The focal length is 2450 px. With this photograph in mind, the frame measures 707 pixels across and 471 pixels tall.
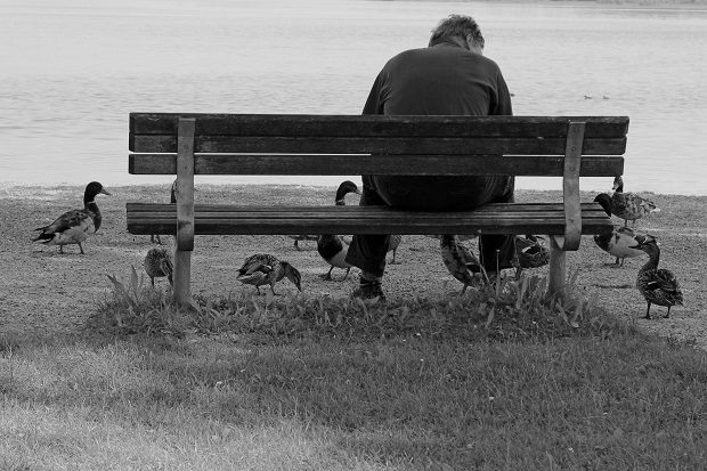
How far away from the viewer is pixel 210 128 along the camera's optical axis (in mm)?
14266

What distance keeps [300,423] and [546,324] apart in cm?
364

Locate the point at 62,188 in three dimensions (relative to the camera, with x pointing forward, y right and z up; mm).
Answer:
(28109, -3340, 536)

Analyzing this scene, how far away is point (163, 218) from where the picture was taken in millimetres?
14422

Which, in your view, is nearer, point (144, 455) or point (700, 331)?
point (144, 455)

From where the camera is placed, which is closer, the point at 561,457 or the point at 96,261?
the point at 561,457

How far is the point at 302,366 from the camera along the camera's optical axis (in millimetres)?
12687

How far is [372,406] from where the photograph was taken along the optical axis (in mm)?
11602

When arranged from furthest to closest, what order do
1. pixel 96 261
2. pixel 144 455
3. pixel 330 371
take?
pixel 96 261, pixel 330 371, pixel 144 455

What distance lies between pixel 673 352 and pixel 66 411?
3739 millimetres

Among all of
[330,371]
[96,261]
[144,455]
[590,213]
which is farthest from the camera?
[96,261]

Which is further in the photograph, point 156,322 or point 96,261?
point 96,261

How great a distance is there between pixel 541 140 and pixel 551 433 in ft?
13.8

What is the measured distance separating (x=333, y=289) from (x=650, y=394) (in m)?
6.67

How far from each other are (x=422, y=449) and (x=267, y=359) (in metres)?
2.47

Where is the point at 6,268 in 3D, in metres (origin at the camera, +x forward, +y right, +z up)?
(19.03, -2.70, -0.26)

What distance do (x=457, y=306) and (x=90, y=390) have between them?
3658mm

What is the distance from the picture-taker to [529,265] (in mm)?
18891

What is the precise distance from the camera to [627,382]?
12258mm

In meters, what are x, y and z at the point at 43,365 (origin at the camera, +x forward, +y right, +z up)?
(12.53, -1.58, -0.66)

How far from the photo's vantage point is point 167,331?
1408cm

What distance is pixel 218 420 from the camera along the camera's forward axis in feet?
36.5

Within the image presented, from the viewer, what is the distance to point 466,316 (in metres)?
14.7
